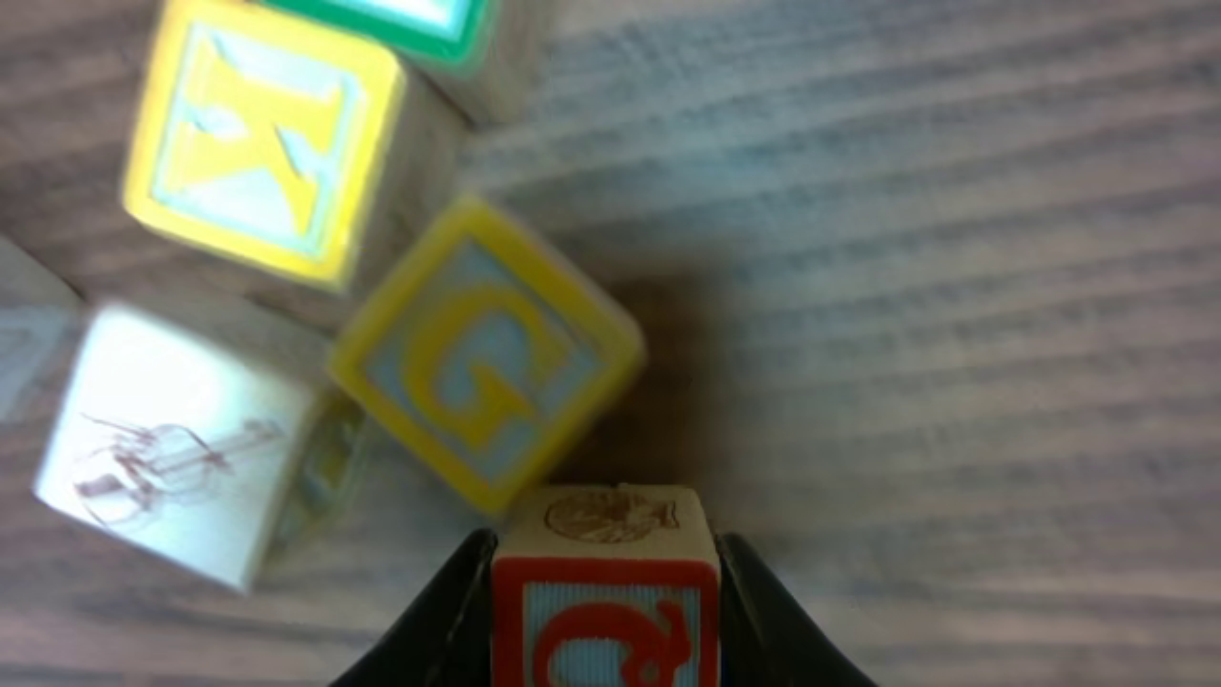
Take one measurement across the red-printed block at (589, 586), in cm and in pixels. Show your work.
Actual span ≈ 2.8 cm
Edge pixels: (493, 586), (718, 586)
Span in the image = 718 - 493 = 225 px
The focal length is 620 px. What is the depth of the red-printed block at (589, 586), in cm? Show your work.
Distance from the camera = focal length · actual span / span in the image = 620 · 2.8 / 225 = 7.7 cm
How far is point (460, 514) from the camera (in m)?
0.112
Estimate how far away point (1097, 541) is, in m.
0.107
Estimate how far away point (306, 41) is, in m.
0.076
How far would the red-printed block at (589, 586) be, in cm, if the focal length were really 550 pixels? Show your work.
Distance from the camera = focal length · actual span / span in the image = 550 · 2.8 / 225 = 6.8 cm
